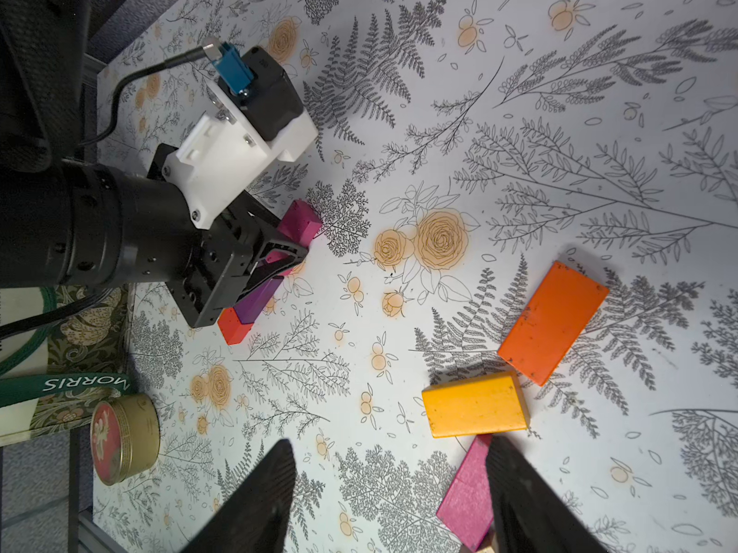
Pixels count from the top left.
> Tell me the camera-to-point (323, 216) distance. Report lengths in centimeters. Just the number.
27.7
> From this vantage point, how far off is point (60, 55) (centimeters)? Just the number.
13.0
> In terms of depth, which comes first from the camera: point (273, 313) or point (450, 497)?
point (450, 497)
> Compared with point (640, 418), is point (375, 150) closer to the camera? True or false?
false
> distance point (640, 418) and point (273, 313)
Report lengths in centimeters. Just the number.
28.4
